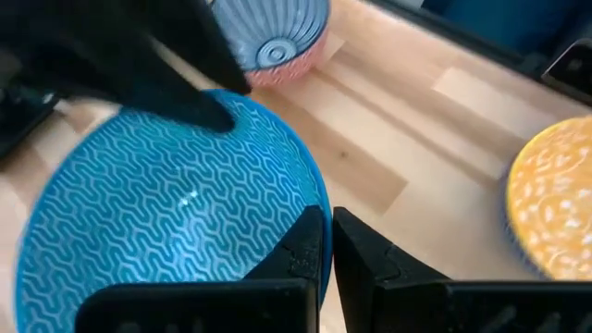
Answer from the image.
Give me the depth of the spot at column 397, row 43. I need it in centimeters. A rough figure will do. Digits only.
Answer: 30
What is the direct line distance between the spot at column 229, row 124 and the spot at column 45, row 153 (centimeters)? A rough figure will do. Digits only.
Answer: 29
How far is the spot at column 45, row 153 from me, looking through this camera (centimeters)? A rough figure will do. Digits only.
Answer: 31
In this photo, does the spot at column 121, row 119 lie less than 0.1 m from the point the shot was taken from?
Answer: Nope.
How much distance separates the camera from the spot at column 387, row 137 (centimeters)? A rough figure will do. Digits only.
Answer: 26
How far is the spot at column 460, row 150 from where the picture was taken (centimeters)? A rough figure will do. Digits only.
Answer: 25
